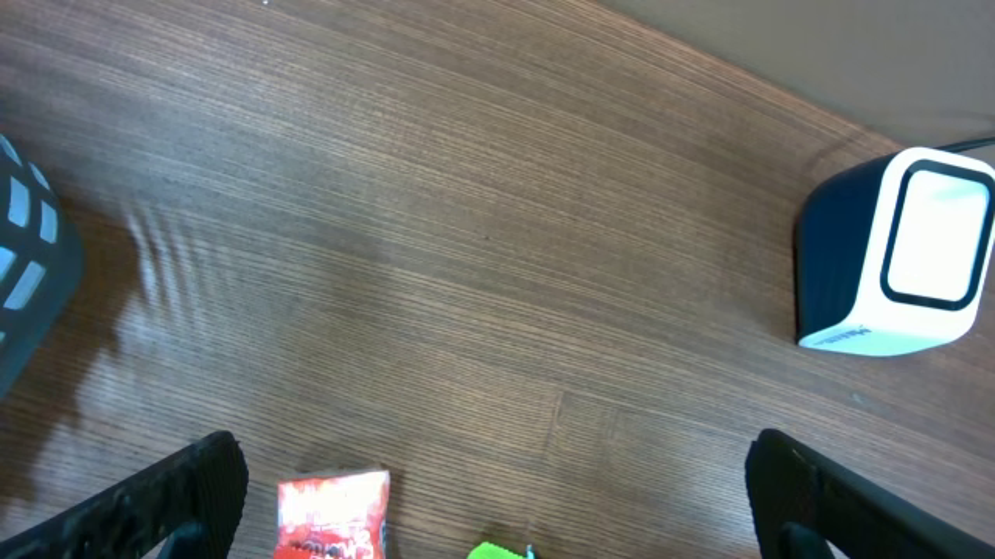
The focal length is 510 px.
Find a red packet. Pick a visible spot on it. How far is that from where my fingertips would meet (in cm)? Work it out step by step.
Where the fingertips would meet: pixel (493, 458), depth: about 9.5 cm
Red packet: pixel (333, 506), depth: about 23.6 cm
Forward = object depth - fingertip depth = 23.6 - 9.5 = 14.1 cm
Right of the fingertips: about -7.7 cm
Down from the fingertips: about 7.3 cm
Straight-line distance = sqrt(forward^2 + right^2 + down^2) = sqrt(14.1^2 + (-7.7)^2 + 7.3^2) = 17.6 cm
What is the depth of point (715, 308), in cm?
34.3
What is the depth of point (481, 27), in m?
0.35
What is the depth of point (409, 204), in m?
0.31
